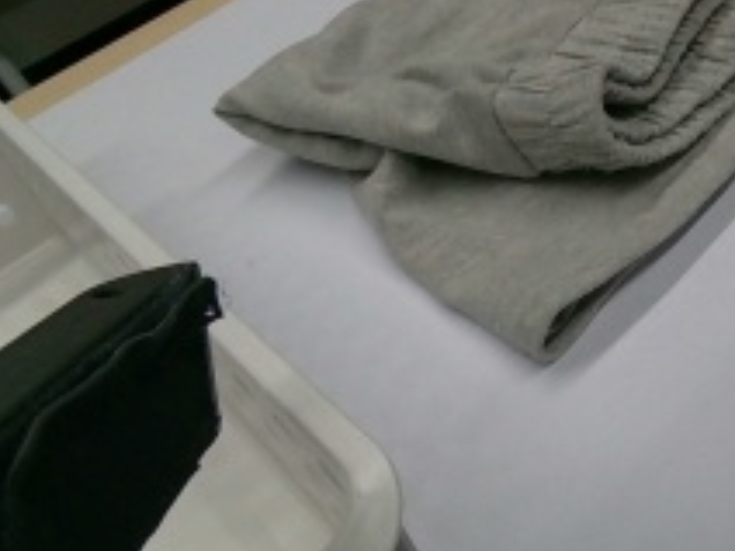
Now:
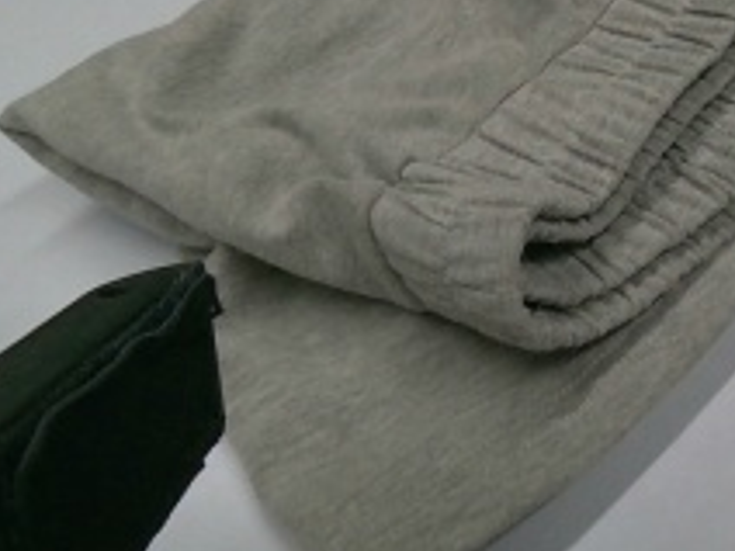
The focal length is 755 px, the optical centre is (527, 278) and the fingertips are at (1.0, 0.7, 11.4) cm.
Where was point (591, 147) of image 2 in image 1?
[637, 42]
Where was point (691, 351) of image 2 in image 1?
[733, 164]
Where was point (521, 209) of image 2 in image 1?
[597, 66]
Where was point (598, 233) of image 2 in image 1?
[650, 99]
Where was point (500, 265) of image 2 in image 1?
[590, 102]
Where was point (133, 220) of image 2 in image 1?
[316, 159]
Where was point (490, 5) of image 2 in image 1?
out of view
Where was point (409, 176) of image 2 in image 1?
[514, 79]
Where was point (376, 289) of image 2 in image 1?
[500, 163]
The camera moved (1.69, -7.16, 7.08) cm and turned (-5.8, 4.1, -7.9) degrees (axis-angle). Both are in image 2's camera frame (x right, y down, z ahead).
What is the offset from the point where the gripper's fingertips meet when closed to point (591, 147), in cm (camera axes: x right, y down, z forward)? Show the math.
In image 1: (637, 42)
Lens distortion: small
With the camera's turn undone = (637, 42) rotated by (5.8, -4.1, 7.9) degrees = (623, -28)
Parallax in y = -28 - 147 = -175 px
Pixels from centre = -28 - 278 = -306 px
Depth = (focal length · move down - pixels from centre · move ahead) / parallax = (755 · (-7.16) - (-306) · 7.08) / (-175) = (-5405.8 - (-2166.48)) / (-175) = -3239.32 / (-175) = 18.5 cm
Right of the camera = (x - centre x) · depth / focal length = (591 - 527) · 18.5 / 755 = 1.6 cm
Down from the camera = (y - centre y) · depth / focal length = (147 - 278) · 18.5 / 755 = -3.2 cm
Offset = (right, down, depth) - fingertips = (1.6, -3.2, 18.5) - (1.0, 0.7, 11.4) = (0.6, -3.9, 7.1) cm
Between the fingers? no
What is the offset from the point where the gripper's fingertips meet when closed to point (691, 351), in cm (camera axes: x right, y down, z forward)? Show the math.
In image 1: (733, 164)
Lens distortion: small
With the camera's turn undone = (733, 164) rotated by (5.8, -4.1, 7.9) degrees = (698, 113)
Parallax in y = 113 - 351 = -238 px
Pixels from centre = 113 - 278 = -165 px
Depth = (focal length · move down - pixels from centre · move ahead) / parallax = (755 · (-7.16) - (-165) · 7.08) / (-238) = (-5405.8 - (-1168.2)) / (-238) = -4237.6 / (-238) = 17.8 cm
Right of the camera = (x - centre x) · depth / focal length = (691 - 527) · 17.8 / 755 = 3.9 cm
Down from the camera = (y - centre y) · depth / focal length = (351 - 278) · 17.8 / 755 = 1.7 cm
Offset = (right, down, depth) - fingertips = (3.9, 1.7, 17.8) - (1.0, 0.7, 11.4) = (2.9, 1.0, 6.4) cm
Between the fingers? no
